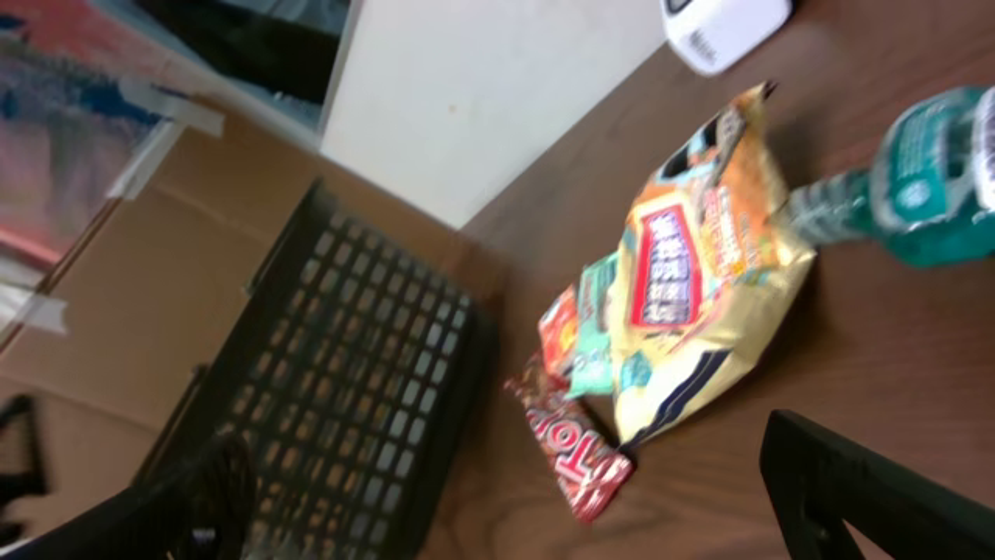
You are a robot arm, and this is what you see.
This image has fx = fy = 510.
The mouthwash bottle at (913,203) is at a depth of 19.4 centimeters.
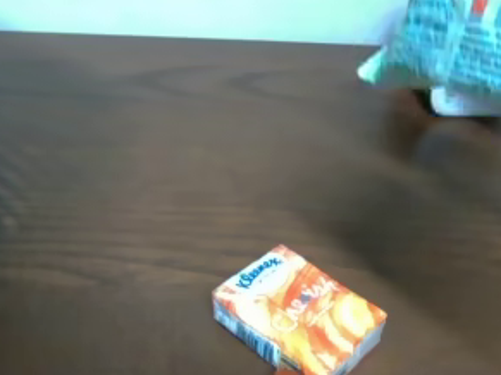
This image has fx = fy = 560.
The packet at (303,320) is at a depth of 27.8 centimeters.
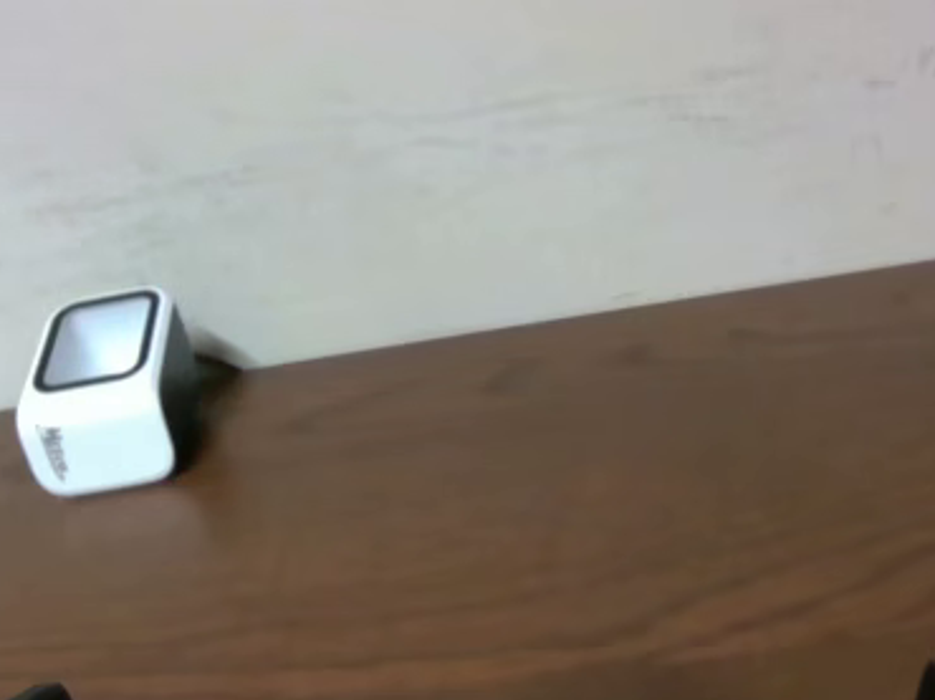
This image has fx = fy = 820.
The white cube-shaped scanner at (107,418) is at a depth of 46.6 centimeters.
